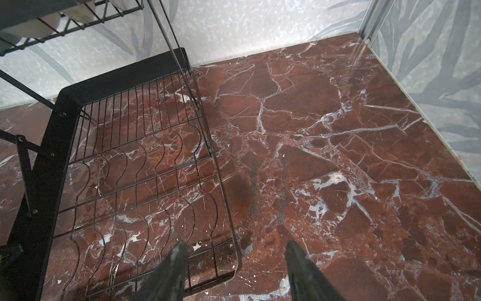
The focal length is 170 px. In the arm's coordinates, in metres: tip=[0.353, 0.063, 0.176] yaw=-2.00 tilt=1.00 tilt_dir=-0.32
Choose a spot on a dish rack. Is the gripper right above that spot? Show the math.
Dish rack: at (126, 191)
Spot straight below the gripper: (255, 254)
Offset right in the image ≈ -0.233 m
Offset up in the image ≈ 0.093 m
Image right, in the arm's axes = (cos(yaw), sin(yaw)) = (cos(-2.00), sin(-2.00)) = (-0.416, -0.909)
Image up, in the arm's axes = (-sin(yaw), cos(yaw)) = (0.909, -0.416)
Move = offset right × image right + offset up × image up = -0.233 × (-0.416, -0.909) + 0.093 × (0.909, -0.416) = (0.181, 0.173) m
New position = tip + move = (0.353, 0.063) + (0.181, 0.173) = (0.534, 0.236) m
Distance to move = √(0.181² + 0.173²) = 0.250 m
Lined up (within 0.02 m)? 0.250 ≥ 0.02, so no
